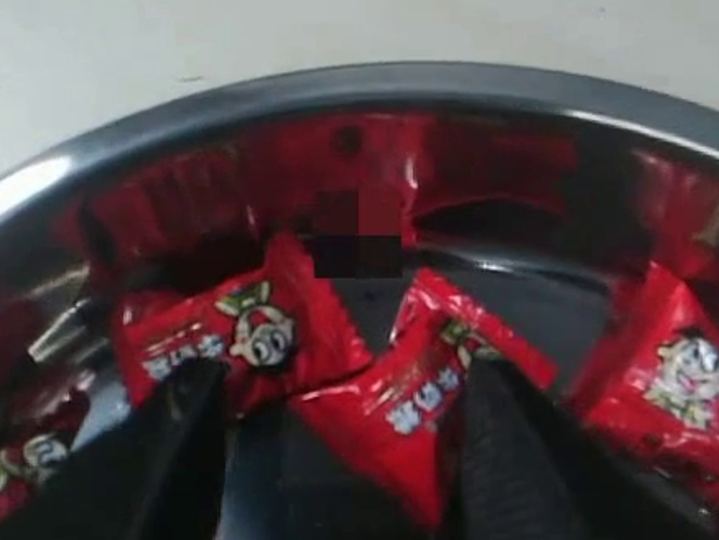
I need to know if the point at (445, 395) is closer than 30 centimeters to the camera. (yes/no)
yes

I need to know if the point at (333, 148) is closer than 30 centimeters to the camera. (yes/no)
yes

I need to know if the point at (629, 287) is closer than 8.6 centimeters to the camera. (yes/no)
no

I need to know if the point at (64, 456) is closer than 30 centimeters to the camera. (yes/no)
yes

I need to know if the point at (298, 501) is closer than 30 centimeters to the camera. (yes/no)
yes

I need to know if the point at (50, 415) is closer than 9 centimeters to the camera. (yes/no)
no

